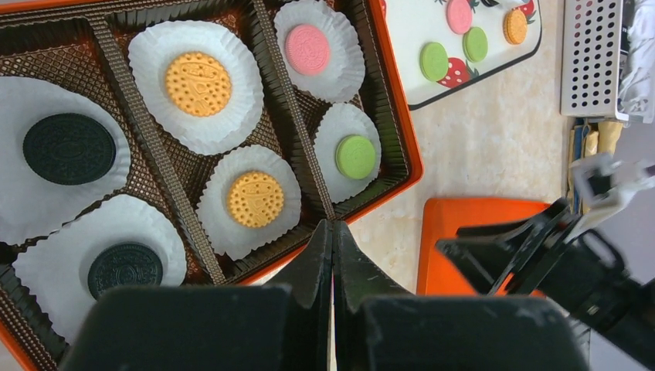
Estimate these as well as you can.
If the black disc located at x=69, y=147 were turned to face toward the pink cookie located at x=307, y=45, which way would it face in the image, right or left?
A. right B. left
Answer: A
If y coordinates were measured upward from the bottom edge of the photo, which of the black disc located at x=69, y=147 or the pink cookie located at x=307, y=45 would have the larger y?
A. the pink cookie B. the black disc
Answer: A
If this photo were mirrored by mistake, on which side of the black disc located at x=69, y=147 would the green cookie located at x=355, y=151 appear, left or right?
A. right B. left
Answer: B
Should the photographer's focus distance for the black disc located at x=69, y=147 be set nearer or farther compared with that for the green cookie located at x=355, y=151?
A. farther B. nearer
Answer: B
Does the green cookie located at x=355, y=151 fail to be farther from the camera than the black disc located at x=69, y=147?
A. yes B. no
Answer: B
